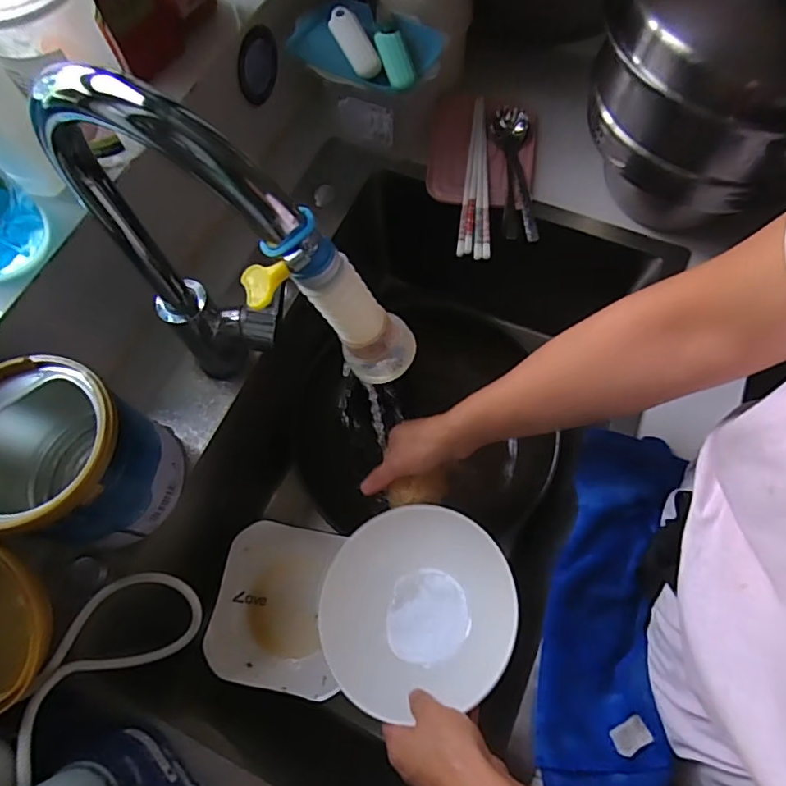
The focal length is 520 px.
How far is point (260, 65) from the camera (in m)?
0.58
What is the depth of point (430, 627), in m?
0.45
